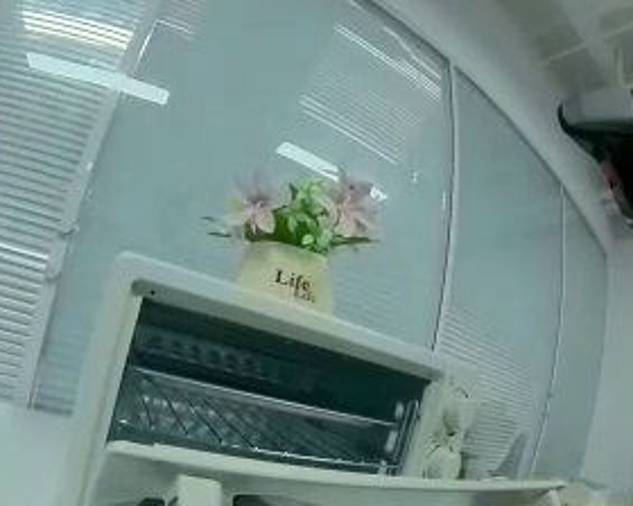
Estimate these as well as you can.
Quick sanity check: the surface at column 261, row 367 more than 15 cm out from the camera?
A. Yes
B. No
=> A.
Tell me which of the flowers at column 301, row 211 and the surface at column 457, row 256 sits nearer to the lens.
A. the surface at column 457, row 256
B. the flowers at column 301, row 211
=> B.
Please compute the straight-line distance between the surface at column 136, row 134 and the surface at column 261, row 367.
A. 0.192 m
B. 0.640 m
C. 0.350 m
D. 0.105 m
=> B.
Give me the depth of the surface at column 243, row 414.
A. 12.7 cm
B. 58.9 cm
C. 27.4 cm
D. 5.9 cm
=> C.
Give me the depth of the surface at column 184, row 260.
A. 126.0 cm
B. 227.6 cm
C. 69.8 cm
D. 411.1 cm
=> C.
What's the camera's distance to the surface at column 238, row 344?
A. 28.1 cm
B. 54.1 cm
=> A.
